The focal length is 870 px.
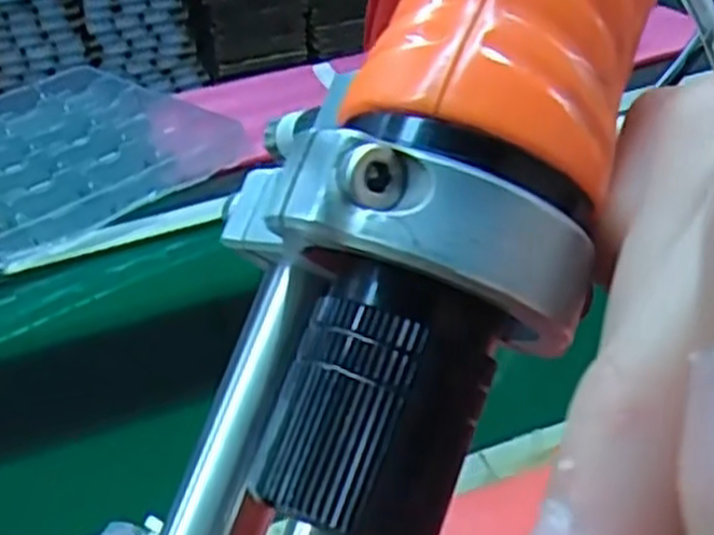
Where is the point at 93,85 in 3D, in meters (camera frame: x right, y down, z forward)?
(-0.351, -0.244, 1.195)

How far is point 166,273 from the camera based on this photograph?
0.876 meters

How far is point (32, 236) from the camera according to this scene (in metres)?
0.844

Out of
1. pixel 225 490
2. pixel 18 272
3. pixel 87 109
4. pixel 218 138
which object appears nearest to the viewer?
pixel 225 490

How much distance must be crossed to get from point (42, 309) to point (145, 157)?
207mm

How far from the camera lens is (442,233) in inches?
3.45

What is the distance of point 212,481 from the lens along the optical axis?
11.6cm

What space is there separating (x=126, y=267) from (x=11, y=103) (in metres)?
0.429

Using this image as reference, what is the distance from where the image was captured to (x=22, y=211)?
873mm

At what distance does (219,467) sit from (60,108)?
1.113 meters

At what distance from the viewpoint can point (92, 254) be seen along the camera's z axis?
2.794 feet

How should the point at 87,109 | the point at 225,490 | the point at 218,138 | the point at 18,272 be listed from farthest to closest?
1. the point at 87,109
2. the point at 218,138
3. the point at 18,272
4. the point at 225,490

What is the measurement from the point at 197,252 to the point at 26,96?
45.6 centimetres

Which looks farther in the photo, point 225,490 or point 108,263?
point 108,263

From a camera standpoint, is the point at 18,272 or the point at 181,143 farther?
the point at 181,143

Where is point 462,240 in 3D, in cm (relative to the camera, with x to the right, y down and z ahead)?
(1.1, -0.3, 8.7)

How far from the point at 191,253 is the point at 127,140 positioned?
18.8 cm

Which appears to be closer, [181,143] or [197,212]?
[197,212]

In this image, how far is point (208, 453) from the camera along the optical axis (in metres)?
0.117

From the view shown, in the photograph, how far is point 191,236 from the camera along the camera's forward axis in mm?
863

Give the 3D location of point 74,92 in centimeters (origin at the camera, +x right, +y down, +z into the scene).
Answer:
(-36.7, -23.0, 117.2)

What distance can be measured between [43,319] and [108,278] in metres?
0.068

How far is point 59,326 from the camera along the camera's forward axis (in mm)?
855
